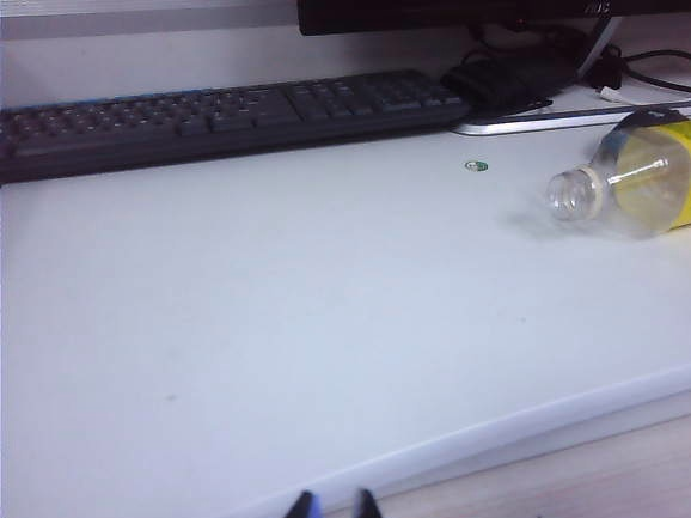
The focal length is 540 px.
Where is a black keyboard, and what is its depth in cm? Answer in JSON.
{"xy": [56, 140], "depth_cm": 40.2}
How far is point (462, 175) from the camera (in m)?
0.418
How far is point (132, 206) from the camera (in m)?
0.369
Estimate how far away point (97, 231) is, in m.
0.341
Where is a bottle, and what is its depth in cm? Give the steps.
Location: (676, 174)
Edges: (651, 127), (664, 230)
Apparent size = √((664 - 651)² + (230 - 127)²) = 104 px
True size ≈ 6.3 cm
Depth = focal length × true size / apparent size = 540 × 6.3 / 104 = 32.7 cm
